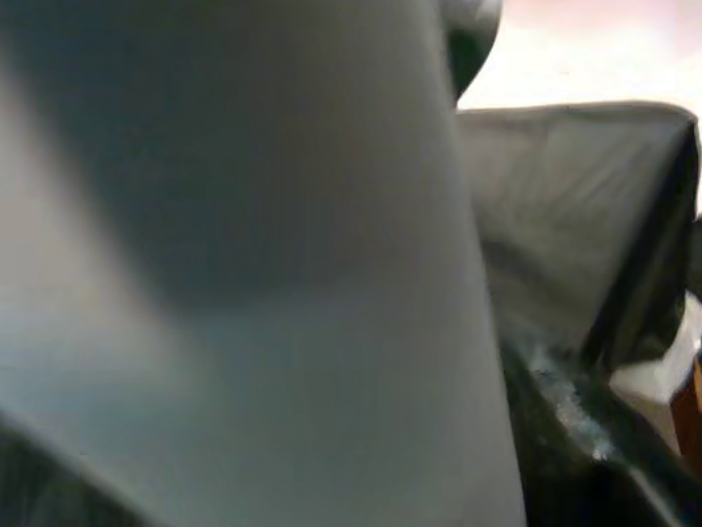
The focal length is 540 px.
The z-distance from the camera to point (53, 325) is 2.3 inches.
The white leg located at (242, 277) lies at roughly 2.5 inches from the camera.
From the lens, point (192, 192) is about 3.1 inches away.
From where the picture was taken, point (185, 362) is about 3.8 inches away.
From where the picture was taken, point (245, 346) is about 3.7 inches away.
